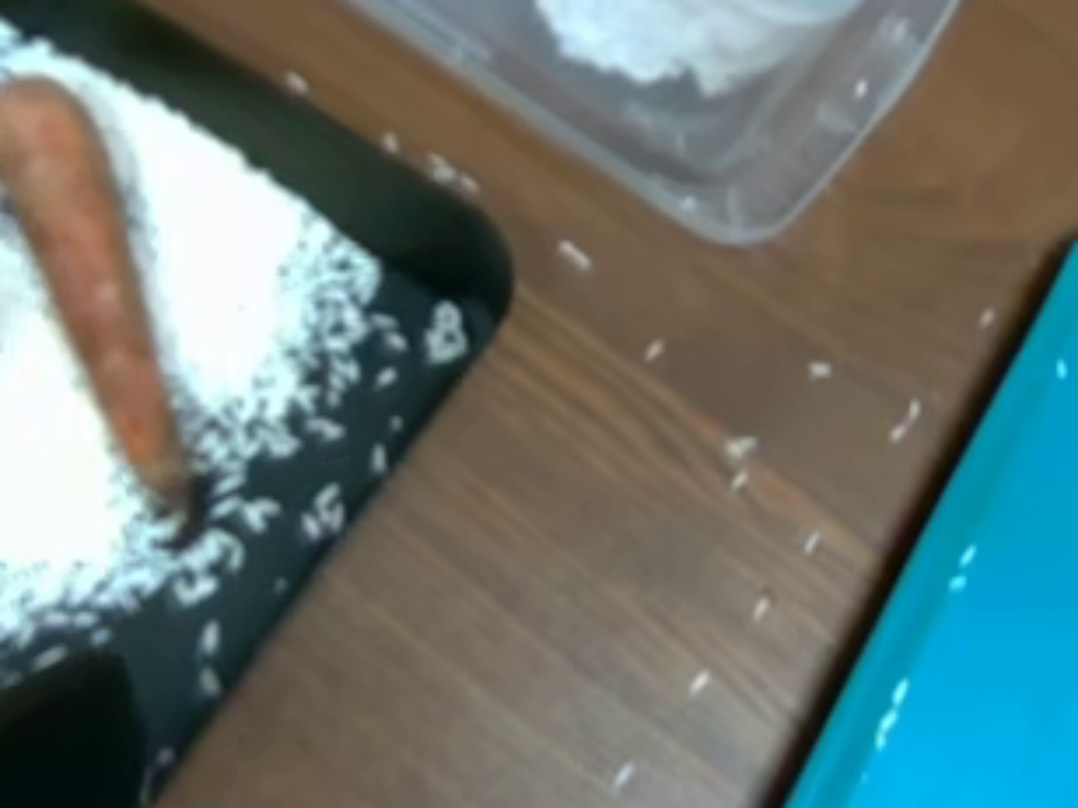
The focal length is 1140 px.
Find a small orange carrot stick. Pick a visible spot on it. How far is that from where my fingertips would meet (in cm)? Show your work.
Where the fingertips would meet: pixel (678, 717), depth: about 9.5 cm
Small orange carrot stick: pixel (43, 141), depth: about 28.5 cm
Ahead = object depth - fingertip depth = 28.5 - 9.5 = 19.0 cm
Right of the fingertips: about -16.2 cm
Down from the fingertips: about -7.8 cm
Distance = sqrt(ahead^2 + right^2 + down^2) = sqrt(19.0^2 + (-16.2)^2 + (-7.8)^2) = 26.2 cm
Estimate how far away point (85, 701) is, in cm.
8.7
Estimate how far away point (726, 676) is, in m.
0.299
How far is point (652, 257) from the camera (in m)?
0.347
